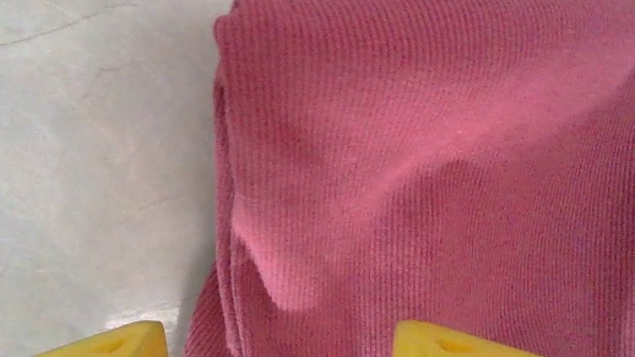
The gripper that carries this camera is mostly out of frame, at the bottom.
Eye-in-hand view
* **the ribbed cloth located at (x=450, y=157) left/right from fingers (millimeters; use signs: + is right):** +50
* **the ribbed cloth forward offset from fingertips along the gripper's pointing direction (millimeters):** 59
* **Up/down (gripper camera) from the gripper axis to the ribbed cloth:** up
